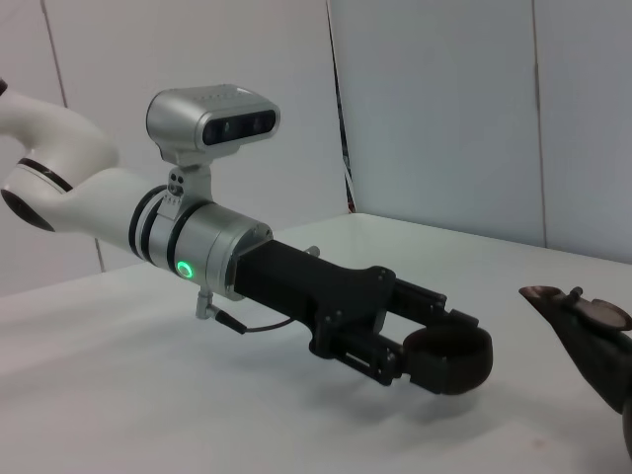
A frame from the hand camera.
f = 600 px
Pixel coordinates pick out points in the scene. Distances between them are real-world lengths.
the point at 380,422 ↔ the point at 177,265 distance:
17 cm
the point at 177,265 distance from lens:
41 cm
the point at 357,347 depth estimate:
34 cm
